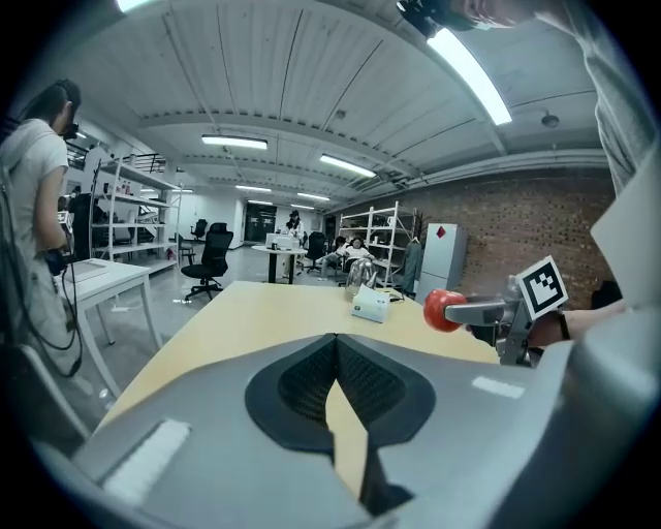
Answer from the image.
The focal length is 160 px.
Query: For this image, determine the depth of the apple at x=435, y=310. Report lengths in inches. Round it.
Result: 9 in
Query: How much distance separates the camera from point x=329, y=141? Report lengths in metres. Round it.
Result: 2.25 m
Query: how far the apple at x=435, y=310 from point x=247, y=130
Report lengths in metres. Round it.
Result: 3.44 m
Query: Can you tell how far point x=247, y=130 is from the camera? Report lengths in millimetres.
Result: 2079 mm
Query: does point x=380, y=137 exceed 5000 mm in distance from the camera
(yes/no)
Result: no
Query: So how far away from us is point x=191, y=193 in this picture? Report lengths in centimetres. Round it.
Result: 406 cm
